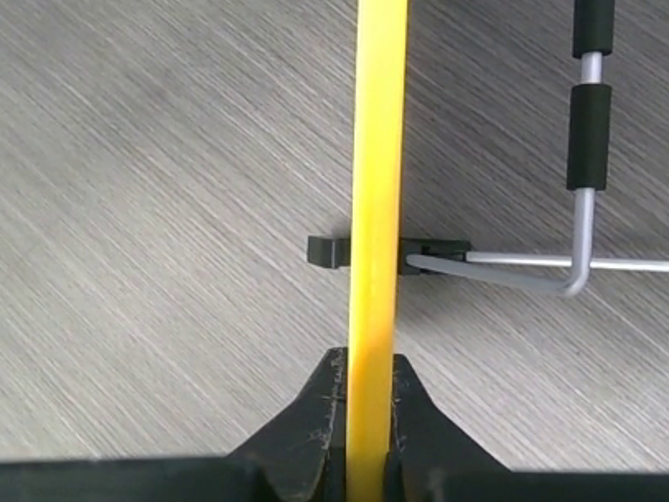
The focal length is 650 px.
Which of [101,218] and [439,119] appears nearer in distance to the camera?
[439,119]

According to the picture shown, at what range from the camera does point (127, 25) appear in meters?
0.35

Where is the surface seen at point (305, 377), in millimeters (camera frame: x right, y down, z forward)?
(-14, 65, 328)

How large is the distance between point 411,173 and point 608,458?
15.5 cm

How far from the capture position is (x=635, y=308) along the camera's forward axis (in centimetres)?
26.2

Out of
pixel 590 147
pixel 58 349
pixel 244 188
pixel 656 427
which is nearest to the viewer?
pixel 590 147

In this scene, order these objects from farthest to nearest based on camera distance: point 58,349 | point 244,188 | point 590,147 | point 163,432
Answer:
point 58,349, point 163,432, point 244,188, point 590,147

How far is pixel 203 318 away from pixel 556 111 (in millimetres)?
206

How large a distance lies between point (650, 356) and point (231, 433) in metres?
0.21

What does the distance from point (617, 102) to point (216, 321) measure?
0.22 meters

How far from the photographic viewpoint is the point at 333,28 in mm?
309

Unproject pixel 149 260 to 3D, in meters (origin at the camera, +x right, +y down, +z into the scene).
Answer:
(-0.101, 0.006, 0.362)

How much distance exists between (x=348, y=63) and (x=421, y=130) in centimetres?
4.8

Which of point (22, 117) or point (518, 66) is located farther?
point (22, 117)

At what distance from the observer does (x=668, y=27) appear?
0.822ft

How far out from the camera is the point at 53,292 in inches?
15.42

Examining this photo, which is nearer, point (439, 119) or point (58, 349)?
point (439, 119)

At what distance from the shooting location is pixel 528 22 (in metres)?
0.27

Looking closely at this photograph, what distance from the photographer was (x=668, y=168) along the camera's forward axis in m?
0.25

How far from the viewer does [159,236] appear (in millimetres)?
358

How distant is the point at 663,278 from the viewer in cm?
25.7

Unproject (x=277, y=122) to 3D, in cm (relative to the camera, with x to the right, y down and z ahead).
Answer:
(-2.7, -6.3, 32.4)

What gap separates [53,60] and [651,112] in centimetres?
31.4
